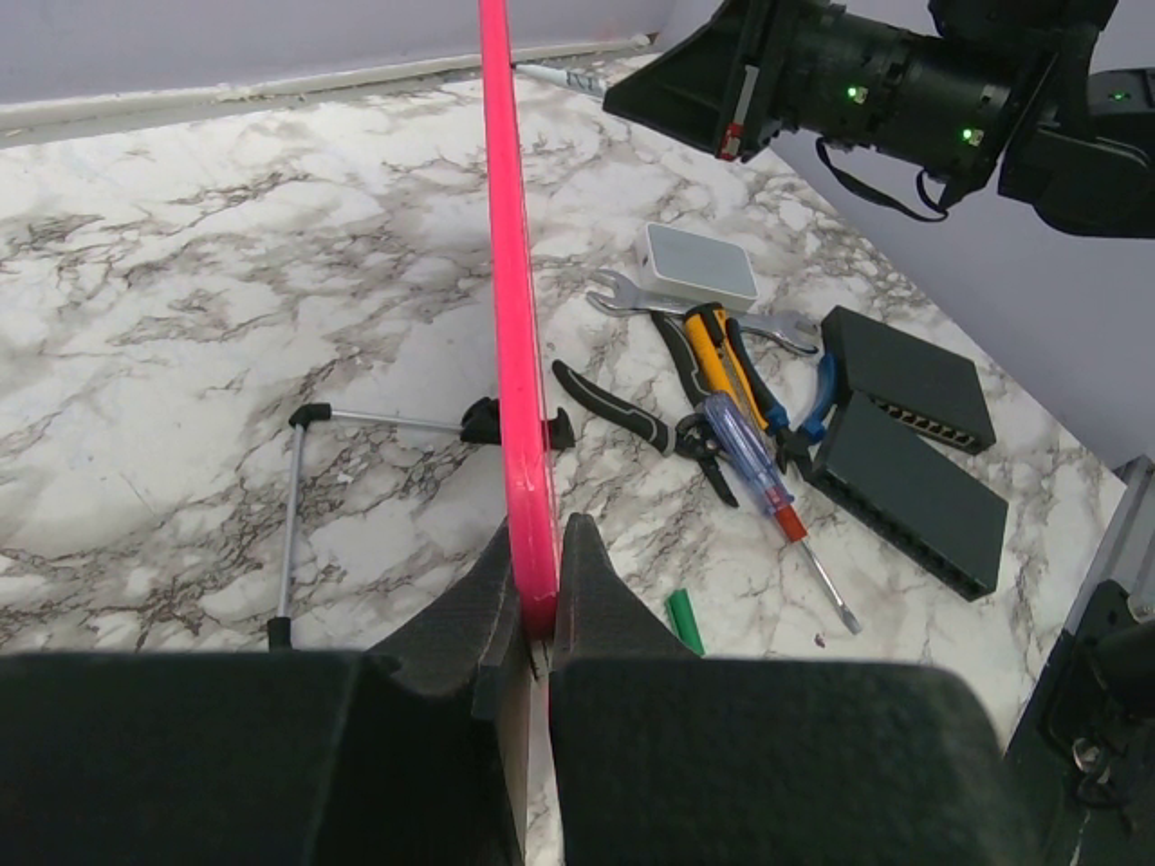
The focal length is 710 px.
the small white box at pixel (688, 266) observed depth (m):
0.598
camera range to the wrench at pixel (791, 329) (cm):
63.3
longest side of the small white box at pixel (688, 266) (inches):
4.2
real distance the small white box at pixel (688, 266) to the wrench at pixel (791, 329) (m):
0.114
